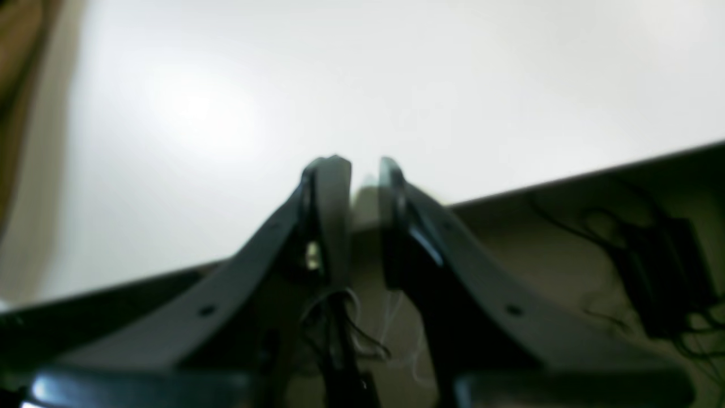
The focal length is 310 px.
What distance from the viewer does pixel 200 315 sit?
5.8 centimetres

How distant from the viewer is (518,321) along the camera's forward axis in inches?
2.17

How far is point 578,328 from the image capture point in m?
0.055
